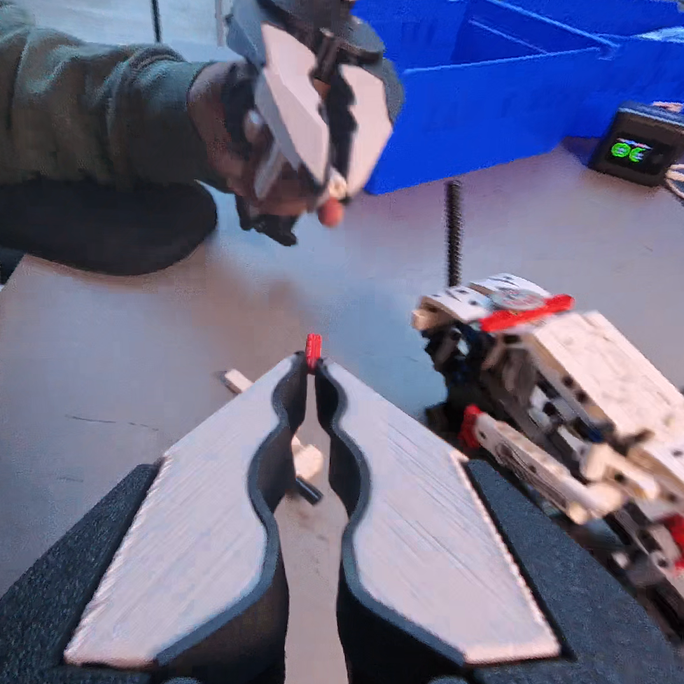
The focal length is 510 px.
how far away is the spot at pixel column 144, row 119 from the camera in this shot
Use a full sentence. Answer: In this image, the depth of the spot at pixel column 144, row 119 is roughly 35.2 cm.
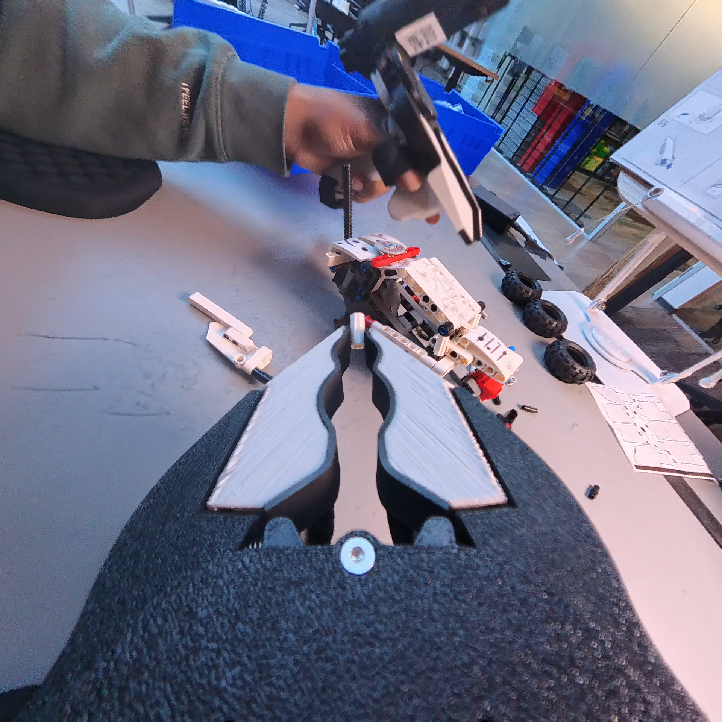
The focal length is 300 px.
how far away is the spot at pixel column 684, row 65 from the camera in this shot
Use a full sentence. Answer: In this image, the depth of the spot at pixel column 684, row 65 is roughly 275.9 cm.
